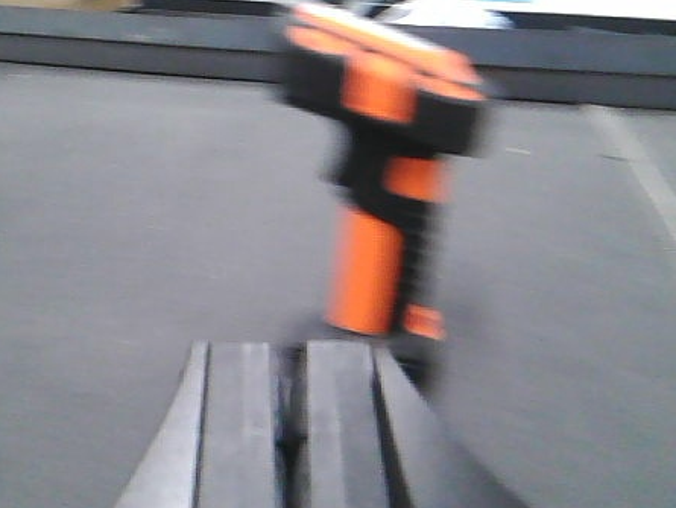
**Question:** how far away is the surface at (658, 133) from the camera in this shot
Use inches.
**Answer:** Around 32.8 in.

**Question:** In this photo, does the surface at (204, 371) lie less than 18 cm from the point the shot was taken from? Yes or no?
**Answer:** yes

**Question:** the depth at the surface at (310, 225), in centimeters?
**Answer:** The camera is 57.4 cm from the surface at (310, 225).

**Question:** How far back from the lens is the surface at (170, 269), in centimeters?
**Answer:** 50.2 cm or so.

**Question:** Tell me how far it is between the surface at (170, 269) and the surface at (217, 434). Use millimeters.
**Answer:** My estimate is 419 mm.

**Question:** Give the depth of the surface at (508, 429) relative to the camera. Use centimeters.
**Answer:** I'd say 37.9 cm.

